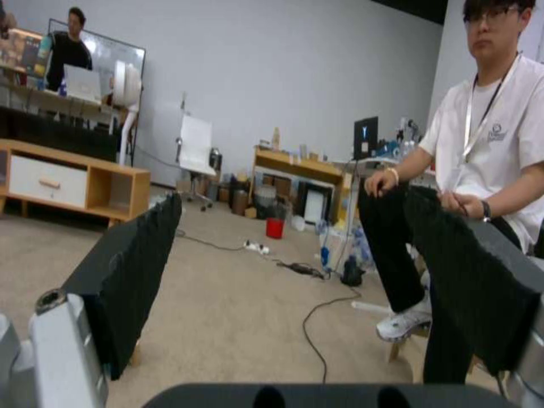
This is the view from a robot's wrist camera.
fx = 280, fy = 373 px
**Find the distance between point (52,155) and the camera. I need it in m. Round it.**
1.7

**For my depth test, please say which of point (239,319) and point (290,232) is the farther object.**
point (290,232)

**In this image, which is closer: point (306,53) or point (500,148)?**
point (500,148)

